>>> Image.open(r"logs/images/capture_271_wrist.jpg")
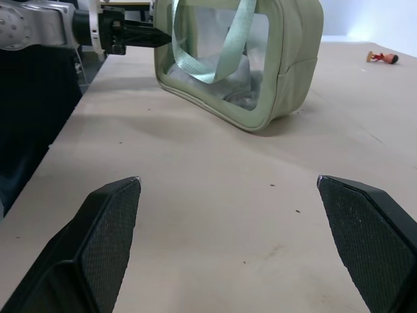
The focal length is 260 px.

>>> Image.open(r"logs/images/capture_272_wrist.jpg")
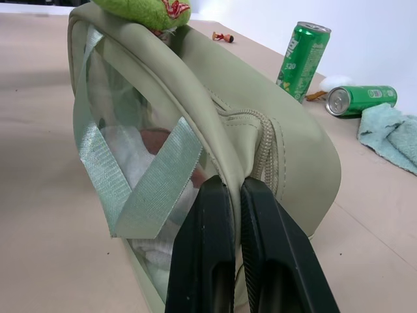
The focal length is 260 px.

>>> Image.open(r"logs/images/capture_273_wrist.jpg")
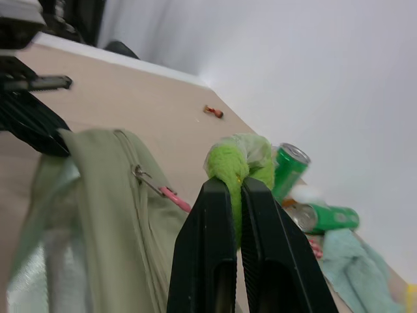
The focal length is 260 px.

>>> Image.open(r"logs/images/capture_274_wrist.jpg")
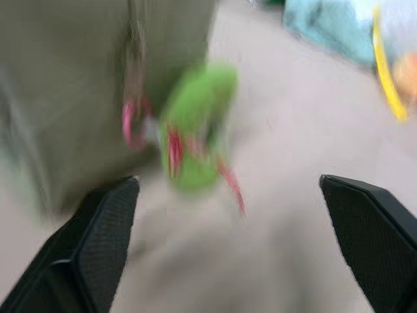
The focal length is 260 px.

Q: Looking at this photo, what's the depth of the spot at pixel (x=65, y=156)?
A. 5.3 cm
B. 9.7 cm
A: B
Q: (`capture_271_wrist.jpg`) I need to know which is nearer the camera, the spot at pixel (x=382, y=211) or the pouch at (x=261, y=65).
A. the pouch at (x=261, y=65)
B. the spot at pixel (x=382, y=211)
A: B
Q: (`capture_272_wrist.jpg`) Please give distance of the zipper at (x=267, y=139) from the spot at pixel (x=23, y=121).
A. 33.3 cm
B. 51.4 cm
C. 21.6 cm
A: A
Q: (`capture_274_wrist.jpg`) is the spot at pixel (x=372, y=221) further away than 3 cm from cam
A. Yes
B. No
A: A
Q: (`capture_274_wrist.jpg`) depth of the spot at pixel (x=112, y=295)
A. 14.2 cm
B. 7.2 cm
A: B
